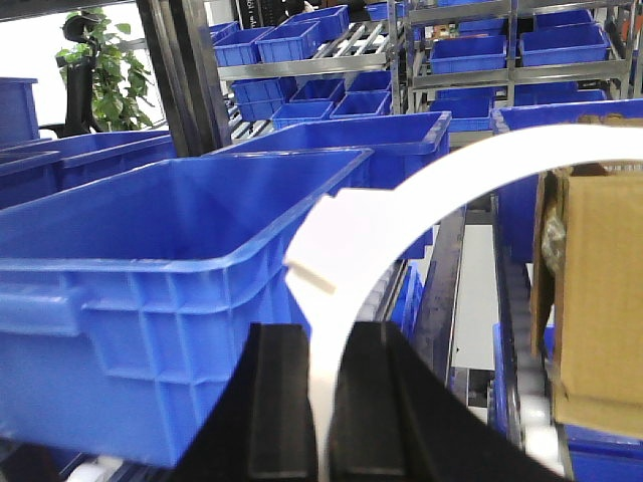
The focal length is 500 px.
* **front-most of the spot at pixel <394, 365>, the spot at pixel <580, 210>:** spot at pixel <394, 365>
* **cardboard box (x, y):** <593, 292>
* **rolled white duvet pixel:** No rolled white duvet in view
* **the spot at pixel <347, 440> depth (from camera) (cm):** 7.8
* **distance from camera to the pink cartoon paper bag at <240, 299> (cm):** Not in the image
